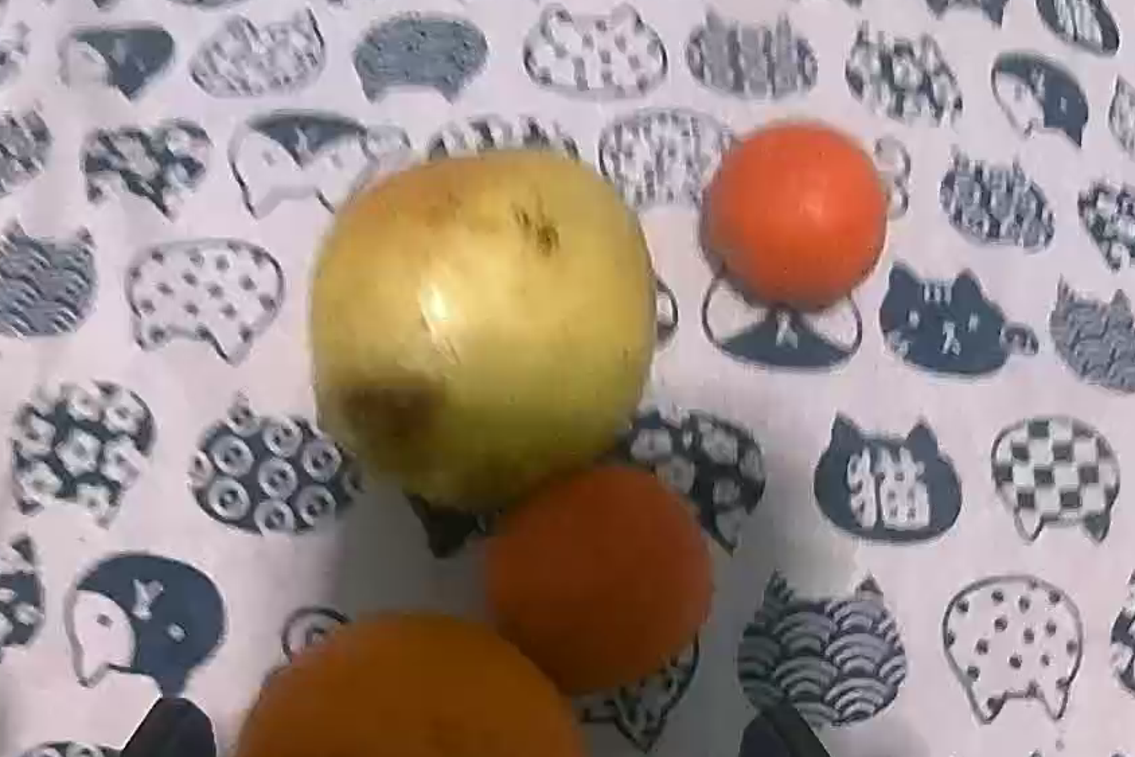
Input: Assuming grippers parked at each side edge of the image and the closer one picks things up, will the right gripper pick up the red-orange mandarin at <796, 211>?
Output: yes
Input: For someone behind the camera facing the same way, is the red-orange mandarin at <796, 211> on their right-hand side?
Output: yes
